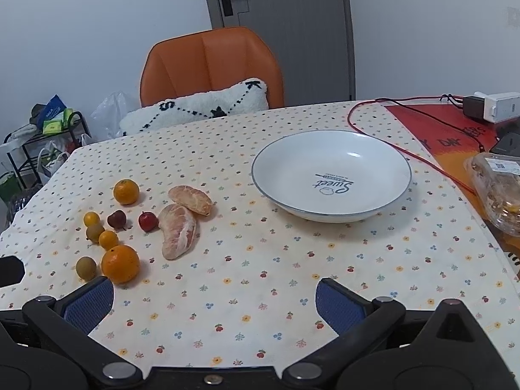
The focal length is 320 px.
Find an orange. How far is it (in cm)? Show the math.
Pixel: (120, 263)
Opposite edges: (111, 248), (130, 280)
Apparent span = sqrt((130 - 111)^2 + (280 - 248)^2) = 37 px
Actual span: about 3.9 cm
Distance = focal length * actual span / apparent span = 320 * 3.9 / 37 = 33.7 cm
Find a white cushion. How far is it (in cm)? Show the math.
Pixel: (245, 96)
Opposite edges: (119, 123), (266, 92)
Apparent span = sqrt((266 - 119)^2 + (123 - 92)^2) = 150 px
Actual span: about 48.0 cm
Distance = focal length * actual span / apparent span = 320 * 48.0 / 150 = 102.4 cm
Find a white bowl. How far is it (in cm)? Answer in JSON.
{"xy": [320, 175], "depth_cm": 42.3}
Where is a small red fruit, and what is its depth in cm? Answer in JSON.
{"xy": [148, 221], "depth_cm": 39.8}
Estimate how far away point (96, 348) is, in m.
0.06
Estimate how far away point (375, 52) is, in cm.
145.7
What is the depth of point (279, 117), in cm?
62.9
